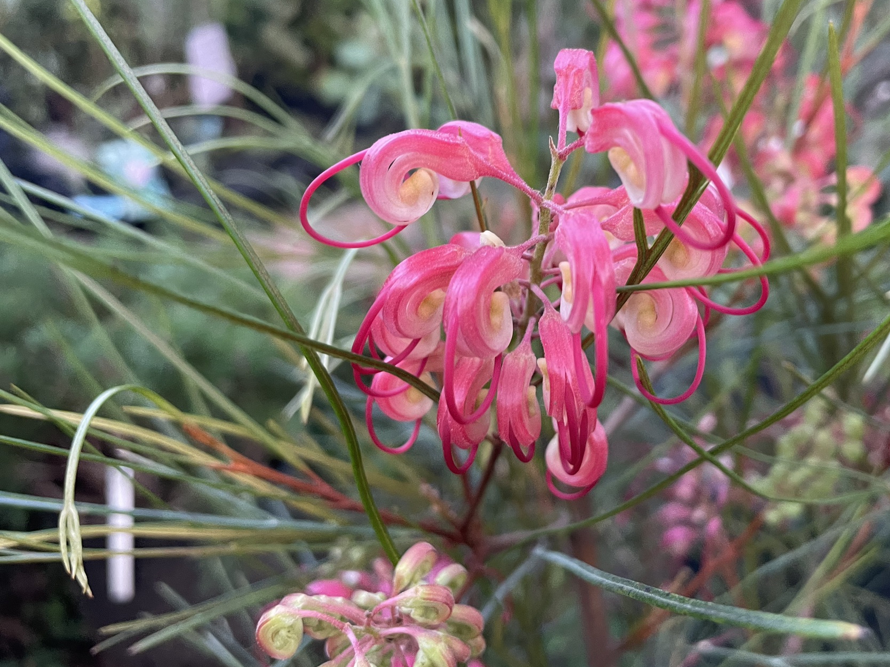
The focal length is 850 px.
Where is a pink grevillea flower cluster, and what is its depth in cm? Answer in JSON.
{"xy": [538, 279], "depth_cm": 10.8}
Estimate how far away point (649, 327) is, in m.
0.101
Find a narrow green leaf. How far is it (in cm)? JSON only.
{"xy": [703, 606], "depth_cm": 8.6}
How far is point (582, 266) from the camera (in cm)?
8.7
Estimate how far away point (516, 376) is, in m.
0.102
